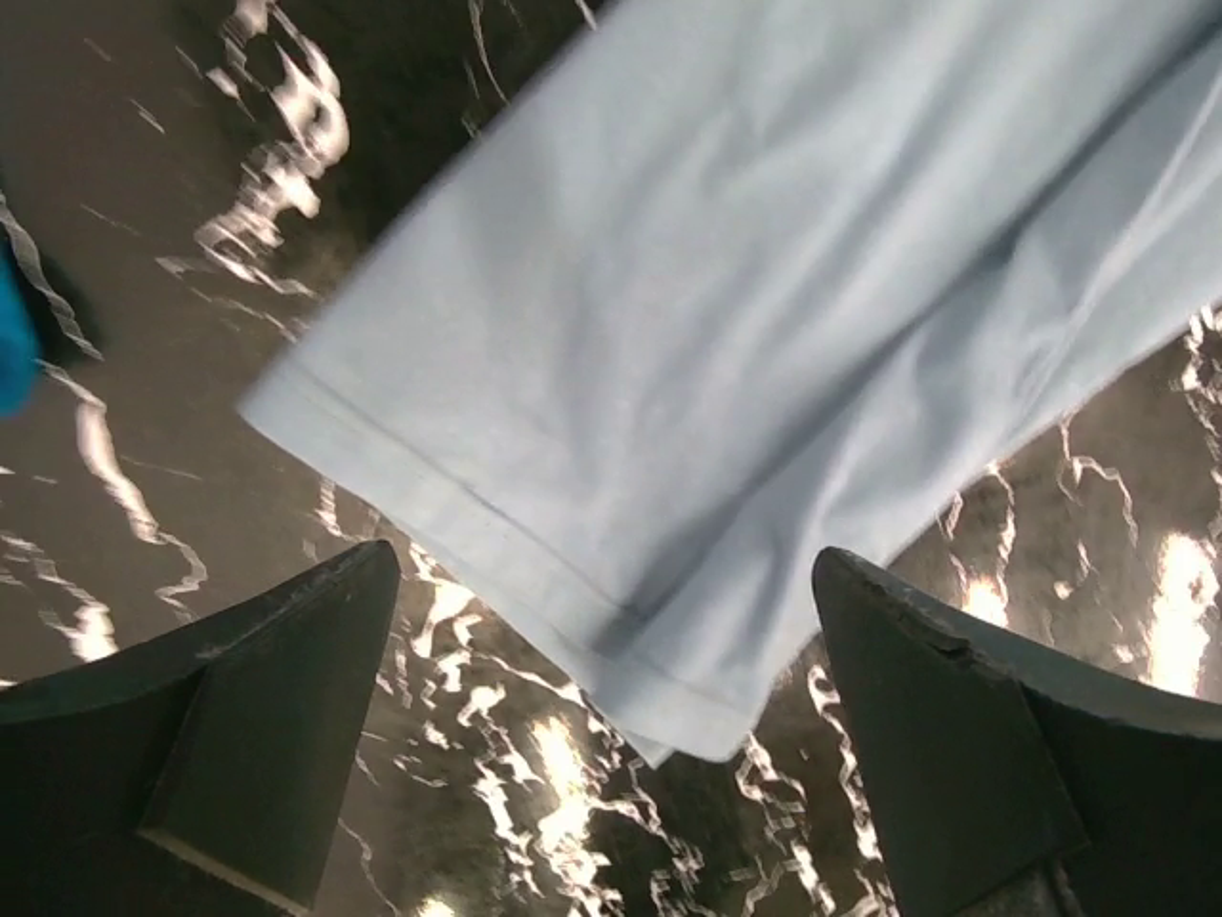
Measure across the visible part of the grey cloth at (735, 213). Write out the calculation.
Physical span: about 18.9 cm
Edges: (577, 47), (981, 470)
Apparent span = sqrt((981 - 577)^2 + (470 - 47)^2) = 585 px
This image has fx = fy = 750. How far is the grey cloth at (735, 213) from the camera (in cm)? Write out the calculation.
Depth = focal length * physical span / apparent span = 750 * 18.9 / 585 = 24.2 cm
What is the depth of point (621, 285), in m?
0.23
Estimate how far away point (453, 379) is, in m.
0.23
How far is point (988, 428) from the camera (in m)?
0.25
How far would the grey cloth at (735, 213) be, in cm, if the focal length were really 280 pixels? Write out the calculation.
Depth = focal length * physical span / apparent span = 280 * 18.9 / 585 = 9.0 cm
